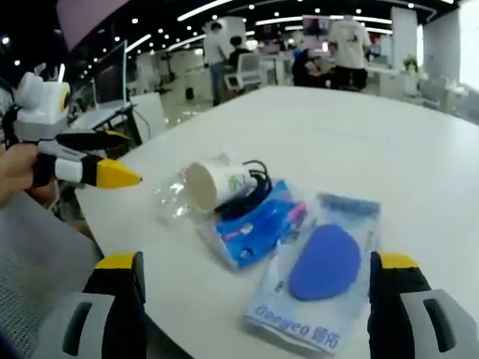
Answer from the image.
Looking at the white paper cup, how wide is it? Tell me briefly.
Answer: Looks like 6.4 cm.
If I'm looking through this camera, how far away is the small blue packet at pixel column 243, row 241? Tell me briefly.
Answer: Roughly 24.0 cm.
What would a ruler say the white paper cup is, lengthwise? Tell me briefly.
Answer: 9.3 cm, roughly.
